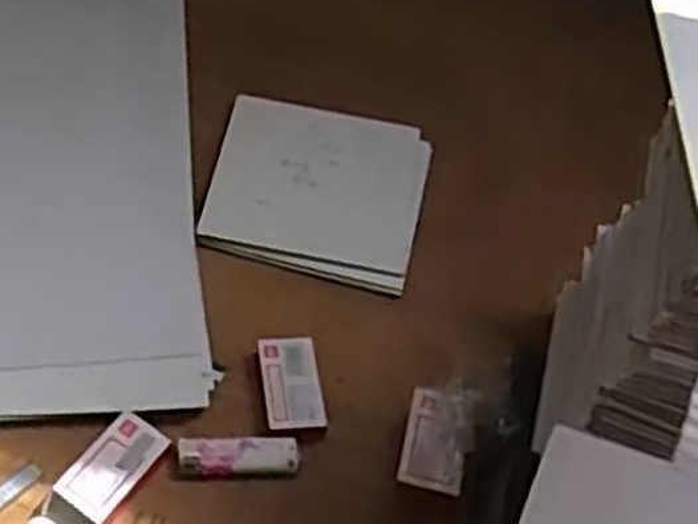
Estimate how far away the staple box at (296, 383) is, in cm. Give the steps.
Opposite edges: (286, 337), (299, 429)
Physical size ≈ 6.2 cm
Size in pixels = √((299 − 286)² + (429 − 337)²) = 93 px
Focal length ≈ 970 px
Depth = focal length × physical size ÷ size in pixels = 970 × 6.2 ÷ 93 = 64.7 cm
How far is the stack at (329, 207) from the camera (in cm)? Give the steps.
Opposite edges: (213, 167), (420, 218)
Physical size ≈ 16.8 cm
Size in pixels = √((420 − 213)² + (218 − 167)²) = 213 px
Depth = focal length × physical size ÷ size in pixels = 970 × 16.8 ÷ 213 = 76.5 cm
